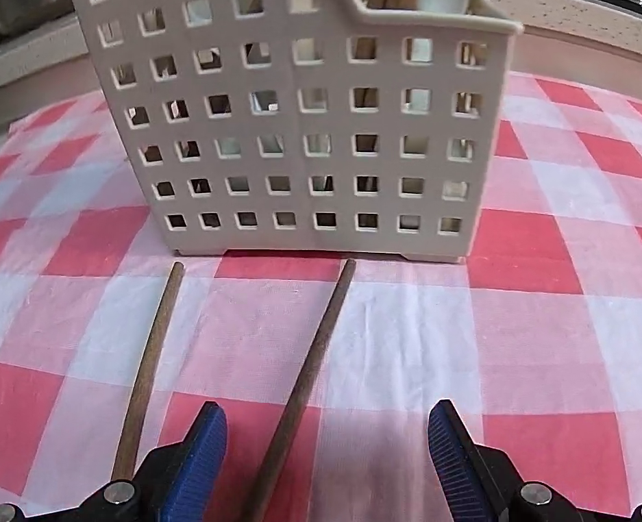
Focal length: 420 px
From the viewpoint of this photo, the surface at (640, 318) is 15.3 centimeters away.
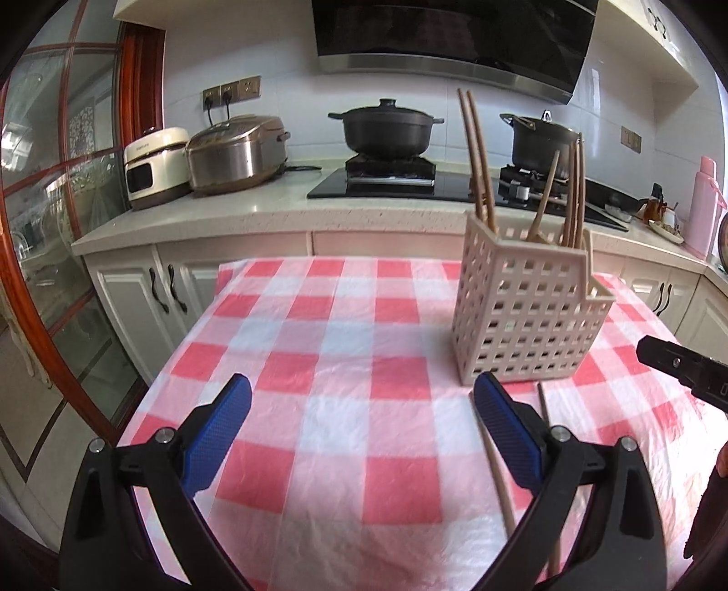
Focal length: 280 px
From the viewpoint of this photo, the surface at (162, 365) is 74.0 centimeters away.
